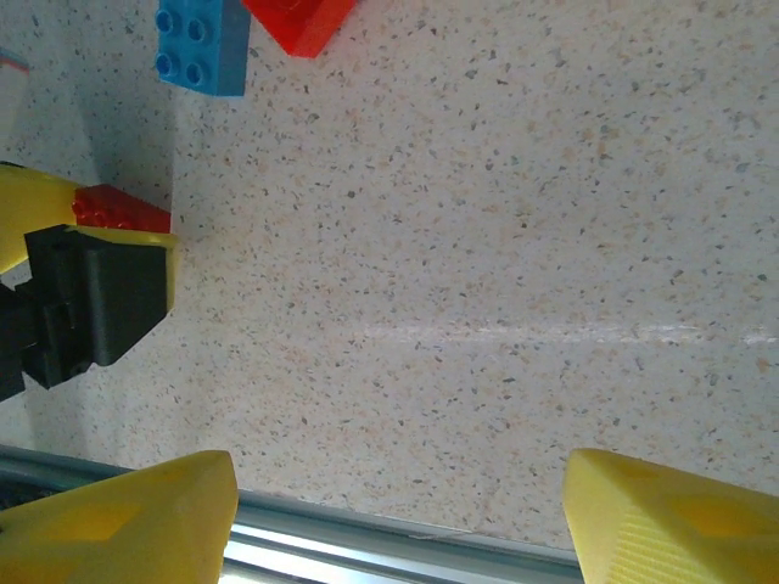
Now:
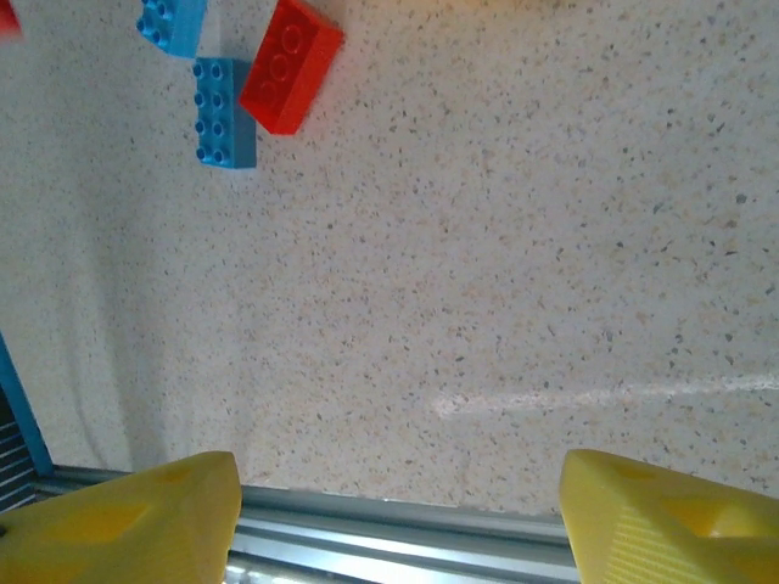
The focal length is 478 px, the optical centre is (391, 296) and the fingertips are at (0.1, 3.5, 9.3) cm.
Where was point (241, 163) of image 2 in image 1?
[227, 89]
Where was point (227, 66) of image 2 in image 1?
out of view
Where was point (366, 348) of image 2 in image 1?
[382, 352]
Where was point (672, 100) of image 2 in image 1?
out of view
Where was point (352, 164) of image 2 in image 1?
[398, 114]
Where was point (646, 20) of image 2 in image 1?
out of view
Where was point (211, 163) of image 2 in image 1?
[175, 81]
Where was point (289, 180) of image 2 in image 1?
[294, 122]
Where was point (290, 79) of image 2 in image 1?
out of view
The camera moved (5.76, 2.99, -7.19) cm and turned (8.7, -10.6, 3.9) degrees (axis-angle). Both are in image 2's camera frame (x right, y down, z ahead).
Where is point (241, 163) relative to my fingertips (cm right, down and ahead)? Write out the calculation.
Same point in image 1: (227, 89)
Lens distortion: small
With the camera's turn undone = (227, 89) rotated by (-8.7, 10.6, -3.9) degrees = (317, 185)
Disparity in x = 317 - 241 = 76 px
Pixels from centre = 317 - 391 = -74 px
Depth = (focal length × move right - pixels from centre × move ahead) / disparity = (478 × 5.76 - (-74) × (-7.19)) / 76 = (2753.28 - 532.06) / 76 = 2221.22 / 76 = 29.2 cm
Right of the camera = (x - centre x) × depth / focal length = (241 - 391) × 29.2 / 478 = -9.2 cm
Down from the camera = (y - centre y) × depth / focal length = (163 - 296) × 29.2 / 478 = -8.1 cm
From the fingertips = (right, down, depth) - fingertips = (-9.2, -8.1, 29.2) - (0.1, 3.5, 9.3) = (-9.3, -11.6, 19.9) cm
Between the fingers? no
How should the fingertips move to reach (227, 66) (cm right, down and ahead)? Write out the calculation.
Same point in image 1: out of view, so can't triangulate
Depth by eye ≈ 27.5 cm
Right of the camera ≈ -9.6 cm
Down from the camera ≈ -13.4 cm
From the fingertips = (right, down, depth) - fingertips = (-9.6, -13.4, 27.5) - (0.1, 3.5, 9.3) = (-9.7, -16.9, 18.2) cm
Between the fingers? no
